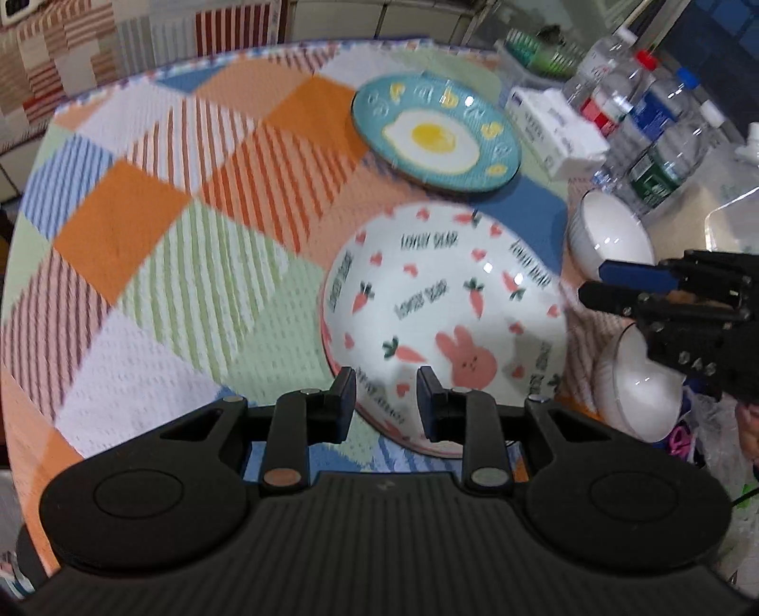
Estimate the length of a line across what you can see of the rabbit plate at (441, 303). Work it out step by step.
True size ≈ 16.1 cm
Edges: (374, 217), (491, 395)
Size in the image = sqrt((491 - 374)^2 + (395 - 217)^2) = 213 px
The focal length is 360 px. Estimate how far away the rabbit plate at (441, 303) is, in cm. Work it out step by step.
Distance from the camera = focal length * true size / size in the image = 360 * 16.1 / 213 = 27.2 cm
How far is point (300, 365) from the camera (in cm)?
25.2
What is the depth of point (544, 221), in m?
0.371
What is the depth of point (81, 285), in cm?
22.6
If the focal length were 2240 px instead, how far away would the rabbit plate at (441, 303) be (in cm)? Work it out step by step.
Distance from the camera = focal length * true size / size in the image = 2240 * 16.1 / 213 = 169.3 cm
